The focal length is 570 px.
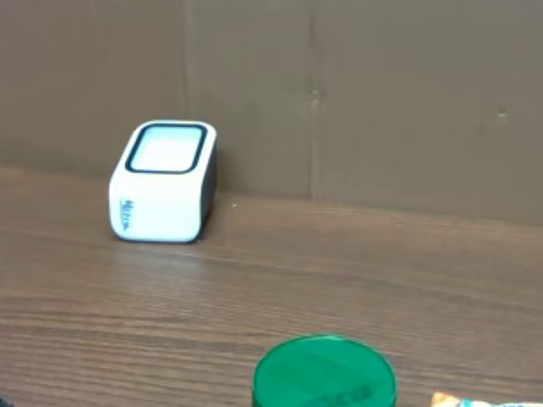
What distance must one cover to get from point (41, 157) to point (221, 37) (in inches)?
12.27

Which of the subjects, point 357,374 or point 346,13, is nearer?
point 357,374

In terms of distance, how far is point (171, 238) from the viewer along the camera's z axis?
1.820ft

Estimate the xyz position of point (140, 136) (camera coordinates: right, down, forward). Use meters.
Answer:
(-0.135, -0.069, 0.603)

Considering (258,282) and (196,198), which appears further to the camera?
(196,198)

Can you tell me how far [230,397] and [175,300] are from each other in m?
0.126

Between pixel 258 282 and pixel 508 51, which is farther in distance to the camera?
pixel 508 51

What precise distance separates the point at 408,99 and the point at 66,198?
40.0 cm

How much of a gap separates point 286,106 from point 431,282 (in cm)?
25.3

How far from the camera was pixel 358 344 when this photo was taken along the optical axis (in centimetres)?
27.4

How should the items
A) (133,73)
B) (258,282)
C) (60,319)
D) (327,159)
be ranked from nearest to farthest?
(60,319), (258,282), (327,159), (133,73)

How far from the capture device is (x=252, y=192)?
675 mm

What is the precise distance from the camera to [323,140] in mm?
626

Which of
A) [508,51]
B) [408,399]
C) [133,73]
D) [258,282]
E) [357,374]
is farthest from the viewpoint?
[133,73]

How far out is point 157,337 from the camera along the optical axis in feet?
1.388

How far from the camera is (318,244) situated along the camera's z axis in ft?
1.810

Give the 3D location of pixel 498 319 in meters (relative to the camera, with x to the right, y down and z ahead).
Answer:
(0.176, 0.090, 0.431)

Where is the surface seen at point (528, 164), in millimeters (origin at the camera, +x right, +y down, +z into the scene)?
(258, -39, 562)

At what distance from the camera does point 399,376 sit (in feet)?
1.233

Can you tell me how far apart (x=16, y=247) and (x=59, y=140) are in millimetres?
226

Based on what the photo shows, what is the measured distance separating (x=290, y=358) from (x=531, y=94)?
40.2 cm

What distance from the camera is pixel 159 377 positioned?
38.2cm

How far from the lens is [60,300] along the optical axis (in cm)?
47.2
